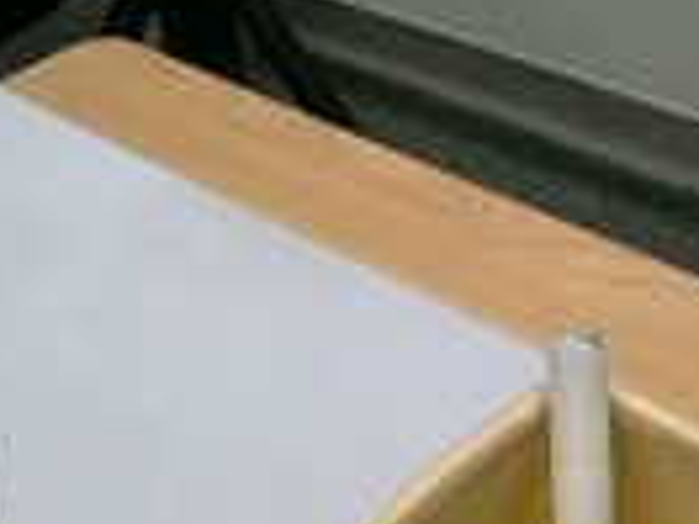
Of pixel x=616, y=134 and pixel x=76, y=230, the more remote from the camera is pixel x=616, y=134.
Relative to the camera, pixel x=55, y=484 sits at a depth of 391 mm.
Pixel x=55, y=484 and pixel x=616, y=182 sit about 1344 mm from each other.
Pixel x=219, y=341 sits 442 mm from the camera.
Pixel x=71, y=119 is at a depth of 624 mm.
